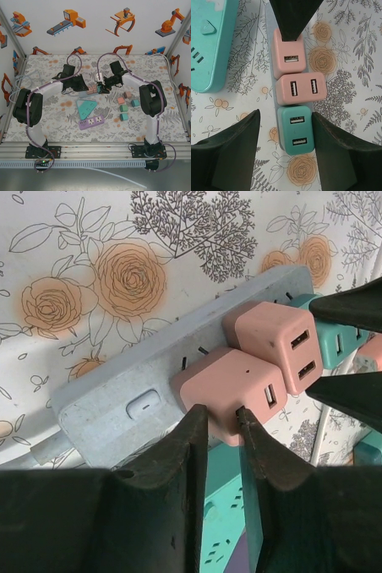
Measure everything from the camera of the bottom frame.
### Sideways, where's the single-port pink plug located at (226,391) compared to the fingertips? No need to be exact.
2 mm to the right.

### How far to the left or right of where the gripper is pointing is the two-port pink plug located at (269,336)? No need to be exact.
22 mm to the right.

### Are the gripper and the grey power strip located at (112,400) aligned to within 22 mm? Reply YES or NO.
NO.

